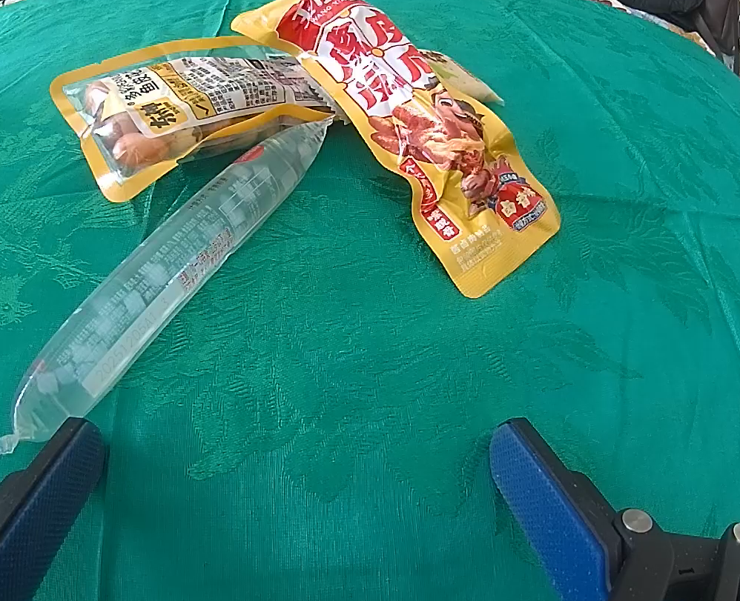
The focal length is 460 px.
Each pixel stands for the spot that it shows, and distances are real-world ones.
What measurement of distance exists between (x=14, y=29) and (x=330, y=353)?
41.8 centimetres

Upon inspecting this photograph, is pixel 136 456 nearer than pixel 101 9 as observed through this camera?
Yes

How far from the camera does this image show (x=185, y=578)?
8.7 cm

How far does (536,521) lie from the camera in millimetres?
86

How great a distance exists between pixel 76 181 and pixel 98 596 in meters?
0.156

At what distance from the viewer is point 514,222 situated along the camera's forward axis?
161mm

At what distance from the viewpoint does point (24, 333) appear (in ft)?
0.374

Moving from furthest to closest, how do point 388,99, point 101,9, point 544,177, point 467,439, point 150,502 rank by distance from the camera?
1. point 101,9
2. point 544,177
3. point 388,99
4. point 467,439
5. point 150,502

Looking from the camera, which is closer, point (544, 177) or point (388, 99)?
point (388, 99)

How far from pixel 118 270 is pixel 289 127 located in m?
0.082

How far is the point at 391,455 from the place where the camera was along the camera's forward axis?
4.45 inches

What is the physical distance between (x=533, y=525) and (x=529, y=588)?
0.027 m

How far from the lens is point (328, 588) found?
0.300ft

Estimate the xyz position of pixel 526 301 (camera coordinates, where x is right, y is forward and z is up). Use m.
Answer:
(0.053, 0.148, 0.000)

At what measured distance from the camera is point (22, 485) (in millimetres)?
65

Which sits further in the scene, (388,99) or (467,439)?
(388,99)

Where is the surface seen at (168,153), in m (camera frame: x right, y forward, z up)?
(-0.062, 0.127, 0.047)

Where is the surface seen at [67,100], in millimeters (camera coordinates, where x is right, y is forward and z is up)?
(-119, 141, 82)

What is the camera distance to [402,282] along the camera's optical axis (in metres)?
0.145

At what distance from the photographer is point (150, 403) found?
11.1 cm

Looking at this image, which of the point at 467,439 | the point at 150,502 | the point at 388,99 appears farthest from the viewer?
the point at 388,99

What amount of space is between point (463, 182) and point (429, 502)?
0.336 ft

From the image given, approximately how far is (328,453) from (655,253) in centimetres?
16.1
